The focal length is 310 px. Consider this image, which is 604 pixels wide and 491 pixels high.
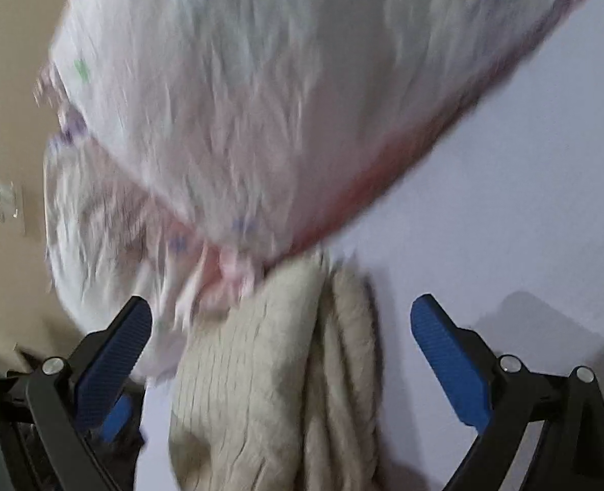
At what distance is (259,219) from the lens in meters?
0.250

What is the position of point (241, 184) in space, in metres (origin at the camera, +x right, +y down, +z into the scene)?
(-0.044, -0.044, 0.223)

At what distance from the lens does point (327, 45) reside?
139 millimetres

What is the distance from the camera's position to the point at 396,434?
0.469ft

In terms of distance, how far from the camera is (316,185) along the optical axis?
21.9 cm

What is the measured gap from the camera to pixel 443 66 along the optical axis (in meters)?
0.148

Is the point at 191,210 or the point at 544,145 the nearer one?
the point at 544,145

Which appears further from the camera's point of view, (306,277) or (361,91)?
(306,277)

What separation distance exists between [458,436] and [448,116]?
0.190 m

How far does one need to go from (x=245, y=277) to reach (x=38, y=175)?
444 mm

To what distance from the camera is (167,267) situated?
0.347 meters

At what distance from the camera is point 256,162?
0.205m

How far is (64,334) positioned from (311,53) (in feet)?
4.189

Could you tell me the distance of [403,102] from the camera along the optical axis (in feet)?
0.559

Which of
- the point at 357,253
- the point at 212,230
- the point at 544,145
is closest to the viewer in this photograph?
the point at 544,145

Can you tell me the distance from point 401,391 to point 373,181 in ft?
0.483

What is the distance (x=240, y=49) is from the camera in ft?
0.474

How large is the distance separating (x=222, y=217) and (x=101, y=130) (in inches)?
5.65

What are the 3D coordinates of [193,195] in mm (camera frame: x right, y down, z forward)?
(-90, -40, 246)

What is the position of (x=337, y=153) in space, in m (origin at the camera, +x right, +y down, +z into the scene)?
(0.024, -0.060, 0.198)

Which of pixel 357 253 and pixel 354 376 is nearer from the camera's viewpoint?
pixel 354 376

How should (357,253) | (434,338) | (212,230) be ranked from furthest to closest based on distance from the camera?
1. (212,230)
2. (357,253)
3. (434,338)

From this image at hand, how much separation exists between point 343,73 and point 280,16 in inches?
1.84
